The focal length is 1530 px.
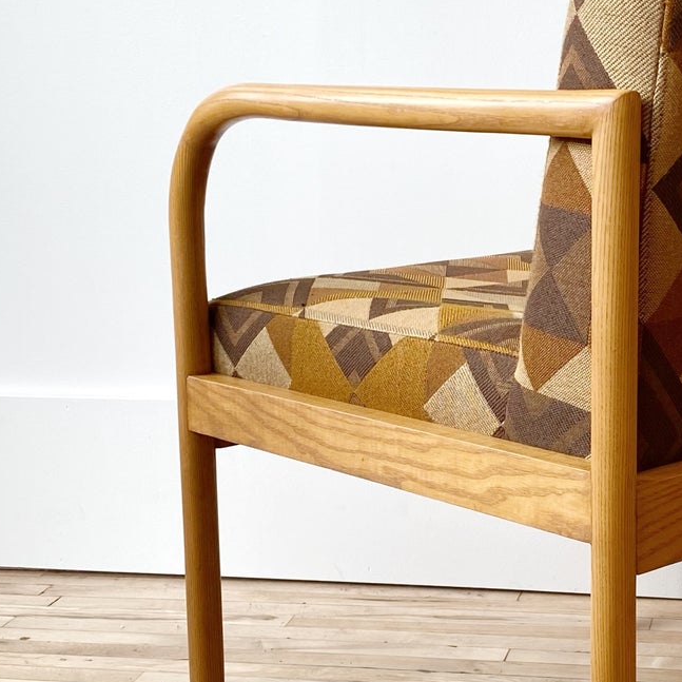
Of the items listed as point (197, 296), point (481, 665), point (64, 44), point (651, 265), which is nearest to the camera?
point (651, 265)

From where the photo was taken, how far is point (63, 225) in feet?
6.76

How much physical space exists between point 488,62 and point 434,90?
2.76ft

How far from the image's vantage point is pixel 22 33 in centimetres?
204

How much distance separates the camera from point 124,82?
6.59ft

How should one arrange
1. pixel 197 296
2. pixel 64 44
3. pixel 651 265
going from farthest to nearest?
pixel 64 44 → pixel 197 296 → pixel 651 265

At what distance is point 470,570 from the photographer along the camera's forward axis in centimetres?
196

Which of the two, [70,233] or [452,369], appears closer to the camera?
[452,369]

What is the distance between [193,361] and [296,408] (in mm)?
154

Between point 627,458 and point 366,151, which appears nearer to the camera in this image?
point 627,458

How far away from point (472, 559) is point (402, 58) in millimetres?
643

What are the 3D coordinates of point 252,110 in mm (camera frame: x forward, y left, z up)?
(1251, 71, 187)

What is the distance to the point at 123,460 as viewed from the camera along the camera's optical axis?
207 cm

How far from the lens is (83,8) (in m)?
2.01

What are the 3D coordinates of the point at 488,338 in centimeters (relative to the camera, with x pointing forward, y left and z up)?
(111, -11, 0)

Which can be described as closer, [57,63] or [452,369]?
[452,369]

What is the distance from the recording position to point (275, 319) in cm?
129

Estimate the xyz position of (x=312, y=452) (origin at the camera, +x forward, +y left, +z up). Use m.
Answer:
(1.25, 0.02, -0.09)

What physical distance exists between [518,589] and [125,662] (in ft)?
1.66

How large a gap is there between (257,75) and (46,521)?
666mm

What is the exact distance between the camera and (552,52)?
1857 mm

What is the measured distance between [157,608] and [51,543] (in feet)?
0.77

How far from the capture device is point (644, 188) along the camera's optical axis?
0.96 m
